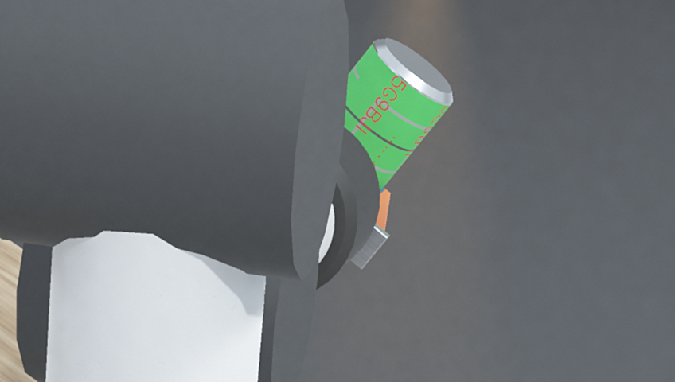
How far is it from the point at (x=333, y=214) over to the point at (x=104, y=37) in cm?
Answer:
29.4 cm
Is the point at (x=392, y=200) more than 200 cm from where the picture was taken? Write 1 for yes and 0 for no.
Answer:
1
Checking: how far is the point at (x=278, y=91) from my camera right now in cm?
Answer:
49.8 cm
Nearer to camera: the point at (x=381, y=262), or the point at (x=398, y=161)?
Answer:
the point at (x=398, y=161)
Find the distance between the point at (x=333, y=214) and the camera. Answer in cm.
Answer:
79.0 cm
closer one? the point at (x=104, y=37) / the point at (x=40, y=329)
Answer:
the point at (x=104, y=37)
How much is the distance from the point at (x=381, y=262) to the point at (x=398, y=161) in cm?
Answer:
165.2 cm
